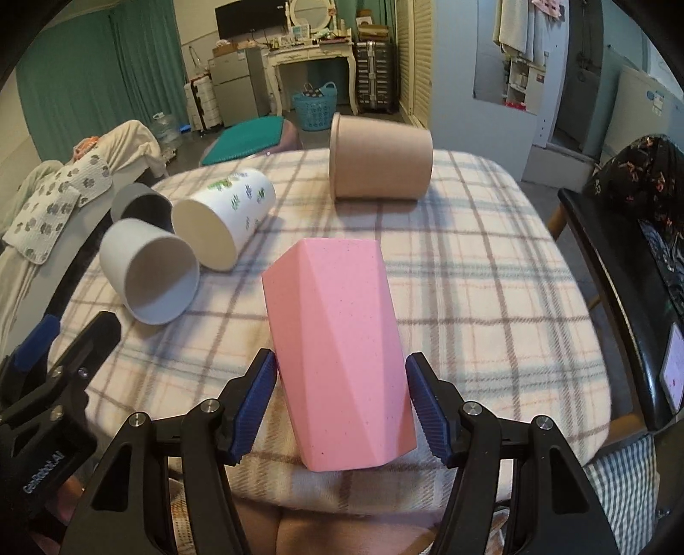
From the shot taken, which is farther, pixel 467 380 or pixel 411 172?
pixel 411 172

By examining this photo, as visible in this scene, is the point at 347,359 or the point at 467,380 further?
the point at 467,380

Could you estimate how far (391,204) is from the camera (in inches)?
9.83

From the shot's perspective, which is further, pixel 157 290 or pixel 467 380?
pixel 157 290

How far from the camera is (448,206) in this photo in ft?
0.80

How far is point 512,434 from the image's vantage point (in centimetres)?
6.2

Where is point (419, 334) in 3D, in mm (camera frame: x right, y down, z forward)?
(50, 31, 164)

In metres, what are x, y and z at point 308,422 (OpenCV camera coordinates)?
(-0.013, 0.052, 0.092)

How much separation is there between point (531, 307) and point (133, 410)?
12.44 inches

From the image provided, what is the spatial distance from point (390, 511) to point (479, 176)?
1.146 ft

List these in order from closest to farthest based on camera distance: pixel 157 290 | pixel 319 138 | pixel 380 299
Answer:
pixel 380 299 < pixel 157 290 < pixel 319 138

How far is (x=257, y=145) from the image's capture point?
50.3 cm

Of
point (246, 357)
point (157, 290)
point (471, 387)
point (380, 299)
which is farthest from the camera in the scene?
point (157, 290)

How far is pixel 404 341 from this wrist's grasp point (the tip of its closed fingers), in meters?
0.05

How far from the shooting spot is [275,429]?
133 millimetres

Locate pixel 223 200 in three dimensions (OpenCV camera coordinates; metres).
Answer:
(-0.089, -0.065, 0.176)

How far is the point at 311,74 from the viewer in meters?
1.88

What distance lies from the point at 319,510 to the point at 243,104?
2822 millimetres

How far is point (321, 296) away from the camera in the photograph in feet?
0.36

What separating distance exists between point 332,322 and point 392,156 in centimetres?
16.2

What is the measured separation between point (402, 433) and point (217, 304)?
16.4 cm

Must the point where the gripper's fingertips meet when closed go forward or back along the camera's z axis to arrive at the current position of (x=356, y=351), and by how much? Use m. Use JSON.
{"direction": "back", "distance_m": 0.027}

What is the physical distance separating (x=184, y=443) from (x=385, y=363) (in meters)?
0.08

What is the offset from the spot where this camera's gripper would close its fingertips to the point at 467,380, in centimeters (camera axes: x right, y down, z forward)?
(7.6, 2.0, 1.2)

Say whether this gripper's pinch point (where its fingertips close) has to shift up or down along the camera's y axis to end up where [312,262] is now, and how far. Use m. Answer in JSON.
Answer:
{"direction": "up", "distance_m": 0.047}

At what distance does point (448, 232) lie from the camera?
220mm

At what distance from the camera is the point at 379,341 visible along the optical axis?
0.11 metres
